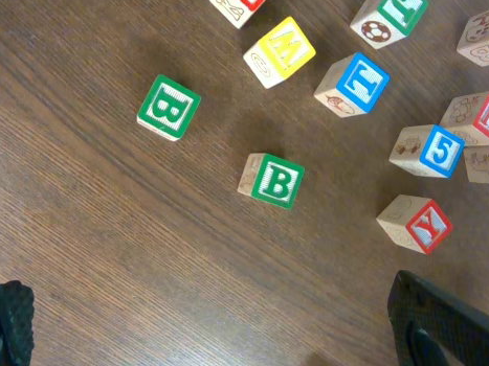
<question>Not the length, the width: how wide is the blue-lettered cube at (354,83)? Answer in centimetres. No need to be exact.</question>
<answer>4</answer>
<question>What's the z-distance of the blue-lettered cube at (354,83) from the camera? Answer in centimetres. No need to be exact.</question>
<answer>23</answer>
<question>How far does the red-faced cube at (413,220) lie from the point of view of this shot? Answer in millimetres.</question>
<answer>241</answer>
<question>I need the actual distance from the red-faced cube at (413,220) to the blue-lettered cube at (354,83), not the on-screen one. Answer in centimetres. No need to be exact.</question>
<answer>11</answer>
